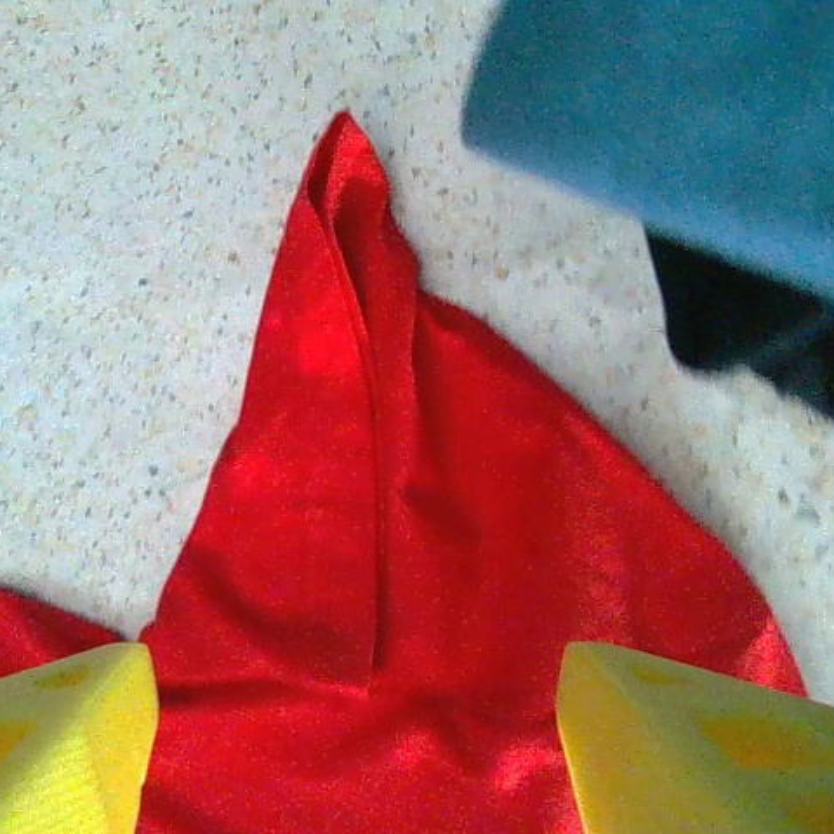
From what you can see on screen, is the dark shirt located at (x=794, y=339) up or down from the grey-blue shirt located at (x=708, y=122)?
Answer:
down
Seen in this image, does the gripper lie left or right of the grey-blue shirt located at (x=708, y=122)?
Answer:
left
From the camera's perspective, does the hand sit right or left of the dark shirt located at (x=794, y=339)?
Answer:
left
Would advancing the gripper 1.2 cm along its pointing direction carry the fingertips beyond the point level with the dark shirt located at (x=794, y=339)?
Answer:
no
